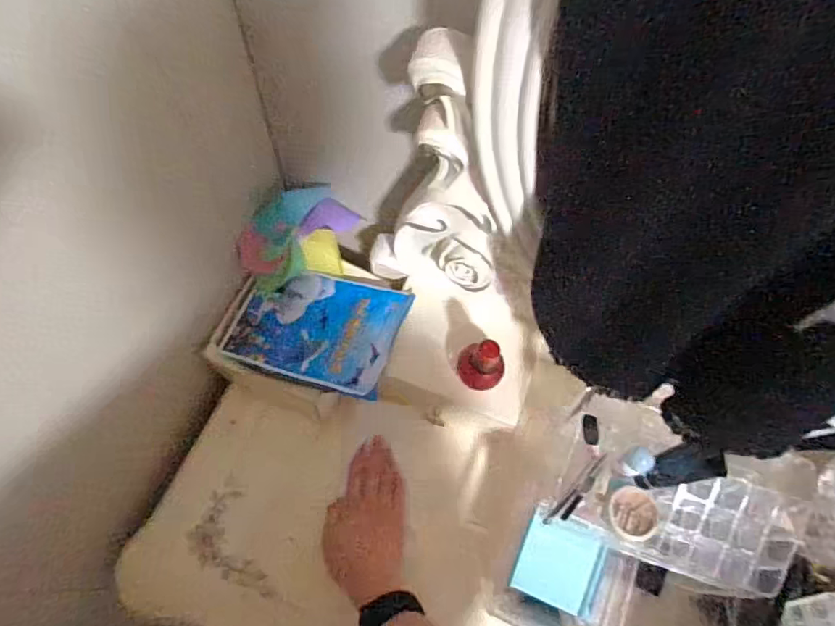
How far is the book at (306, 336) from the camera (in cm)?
64.1
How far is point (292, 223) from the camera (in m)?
0.626
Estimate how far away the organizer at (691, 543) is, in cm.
51.1
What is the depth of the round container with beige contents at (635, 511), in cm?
52.2
